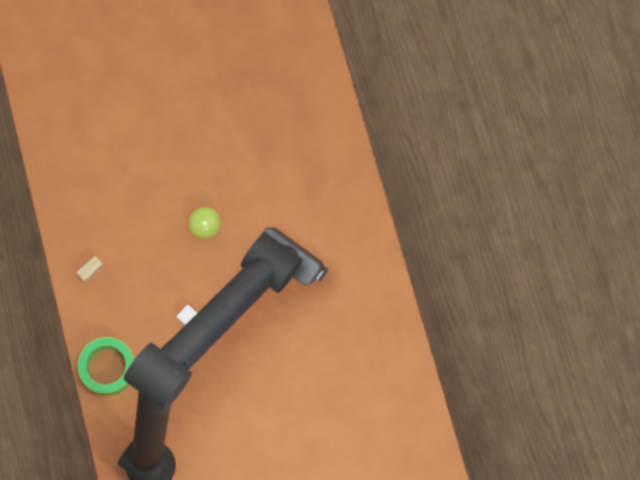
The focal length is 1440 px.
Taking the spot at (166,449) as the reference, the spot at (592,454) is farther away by seventy-nine centimetres.
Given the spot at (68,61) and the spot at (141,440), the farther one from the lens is the spot at (68,61).
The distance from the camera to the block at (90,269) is two hundred eighty-one centimetres.
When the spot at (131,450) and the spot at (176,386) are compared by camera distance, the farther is the spot at (131,450).
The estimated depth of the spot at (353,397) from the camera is two hundred seventy-eight centimetres.
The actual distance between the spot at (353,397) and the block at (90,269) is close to fifty-seven centimetres.
